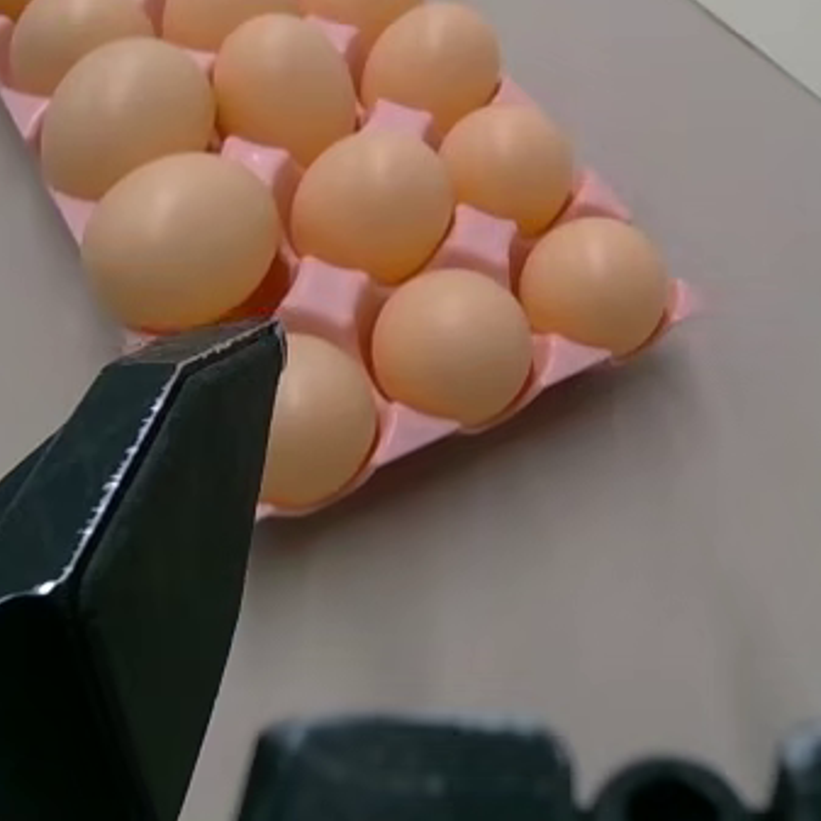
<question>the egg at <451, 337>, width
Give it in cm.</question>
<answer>3.8</answer>
